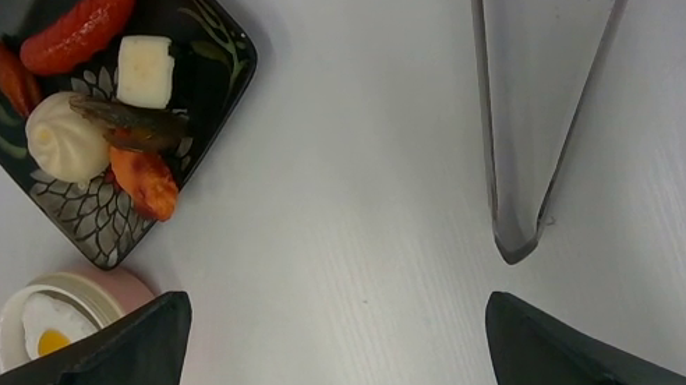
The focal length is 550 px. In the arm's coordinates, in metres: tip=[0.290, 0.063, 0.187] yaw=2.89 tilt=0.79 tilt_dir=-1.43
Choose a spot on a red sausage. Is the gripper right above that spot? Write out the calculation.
Red sausage: pixel (96, 18)
Where the gripper would land: (449, 222)
Offset right in the image: about -0.207 m
Offset up in the image: about 0.120 m
Image right, in the arm's axes = (cos(yaw), sin(yaw)) = (cos(2.89), sin(2.89)) = (-0.969, 0.249)
Image up, in the arm's axes = (-sin(yaw), cos(yaw)) = (-0.249, -0.969)
Move = offset right * image right + offset up * image up = -0.207 * (-0.969, 0.249) + 0.120 * (-0.249, -0.969) = (0.171, -0.168) m
Goal = tip + move = (0.290, 0.063) + (0.171, -0.168) = (0.461, -0.105) m
Distance to move = sqrt(0.171^2 + (-0.168)^2) = 0.240 m
Lined up (within 0.02 m)? 0.240 >= 0.02, so no
